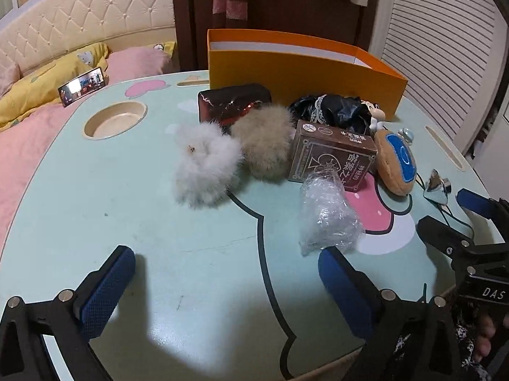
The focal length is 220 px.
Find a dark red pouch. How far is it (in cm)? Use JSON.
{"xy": [231, 107], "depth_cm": 16.0}
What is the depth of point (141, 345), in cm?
8.2
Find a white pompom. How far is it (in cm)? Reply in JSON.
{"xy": [203, 169], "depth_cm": 12.7}
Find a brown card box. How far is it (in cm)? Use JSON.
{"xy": [331, 158], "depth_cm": 12.9}
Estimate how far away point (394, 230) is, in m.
0.123
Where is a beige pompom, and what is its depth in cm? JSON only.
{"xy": [267, 148], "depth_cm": 13.5}
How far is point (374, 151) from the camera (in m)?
0.117
